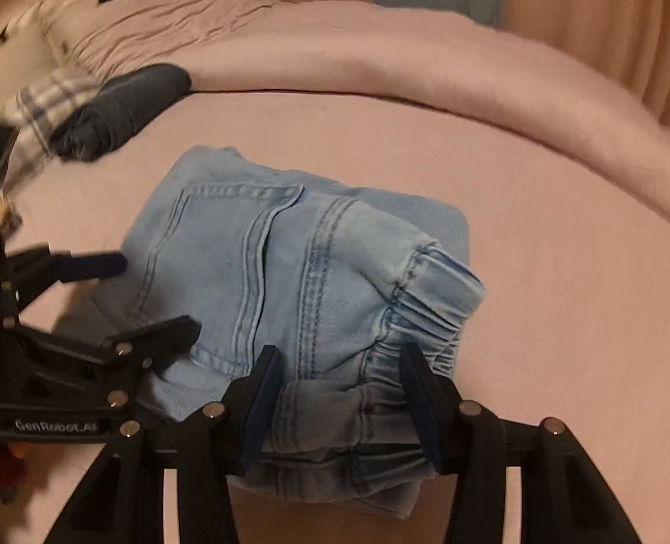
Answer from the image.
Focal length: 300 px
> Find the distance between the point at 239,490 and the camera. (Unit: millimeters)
116 millimeters
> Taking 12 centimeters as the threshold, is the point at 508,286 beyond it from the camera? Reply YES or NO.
YES
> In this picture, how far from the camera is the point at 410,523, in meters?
0.103 meters
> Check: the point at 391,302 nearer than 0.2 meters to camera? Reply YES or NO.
YES
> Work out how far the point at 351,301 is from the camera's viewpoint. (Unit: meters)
0.128 meters
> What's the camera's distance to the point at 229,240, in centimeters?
16.2 centimeters
